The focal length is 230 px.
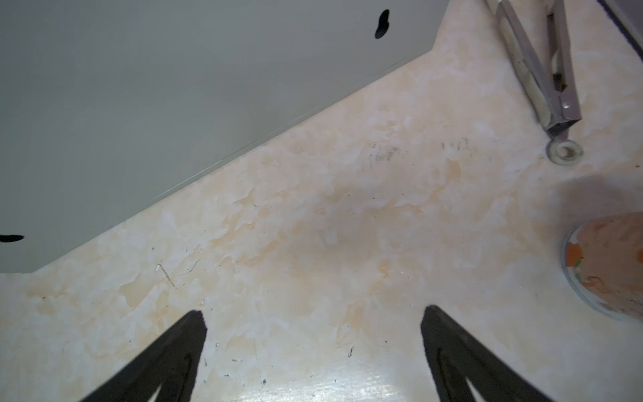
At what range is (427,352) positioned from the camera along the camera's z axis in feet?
0.31

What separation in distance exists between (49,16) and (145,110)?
0.206 feet

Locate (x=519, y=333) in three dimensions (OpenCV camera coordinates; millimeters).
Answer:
(168, 108, 182)

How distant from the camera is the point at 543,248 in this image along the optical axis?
19.5cm

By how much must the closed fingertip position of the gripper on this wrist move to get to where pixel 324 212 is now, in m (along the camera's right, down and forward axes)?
(0.013, -0.030, 0.138)

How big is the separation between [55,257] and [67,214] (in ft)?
0.32

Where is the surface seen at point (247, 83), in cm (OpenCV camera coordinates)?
(-5.3, -8.2, 18.5)

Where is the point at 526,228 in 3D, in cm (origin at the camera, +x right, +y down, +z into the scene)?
(19.1, 3.2, 20.1)

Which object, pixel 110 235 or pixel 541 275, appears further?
pixel 110 235

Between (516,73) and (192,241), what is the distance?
0.39 m

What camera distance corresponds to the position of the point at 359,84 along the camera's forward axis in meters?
0.25

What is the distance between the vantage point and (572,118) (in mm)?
202

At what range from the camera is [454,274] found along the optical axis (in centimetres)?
20.0

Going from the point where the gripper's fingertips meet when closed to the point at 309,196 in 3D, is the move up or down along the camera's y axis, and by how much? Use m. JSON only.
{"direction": "up", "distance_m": 0.045}

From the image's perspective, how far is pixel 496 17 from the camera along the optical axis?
0.829ft

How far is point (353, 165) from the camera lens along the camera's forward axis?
240 mm

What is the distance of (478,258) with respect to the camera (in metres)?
0.20

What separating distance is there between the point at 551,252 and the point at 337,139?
0.21 meters

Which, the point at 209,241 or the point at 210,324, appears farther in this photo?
the point at 209,241

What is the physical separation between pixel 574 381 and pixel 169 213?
38.8 cm

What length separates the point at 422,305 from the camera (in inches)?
7.78

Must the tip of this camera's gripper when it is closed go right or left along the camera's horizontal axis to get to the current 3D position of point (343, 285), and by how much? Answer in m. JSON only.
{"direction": "right", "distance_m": 0.031}

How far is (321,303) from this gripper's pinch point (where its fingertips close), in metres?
0.13

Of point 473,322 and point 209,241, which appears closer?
point 473,322

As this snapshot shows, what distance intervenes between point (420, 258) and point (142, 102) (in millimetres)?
253
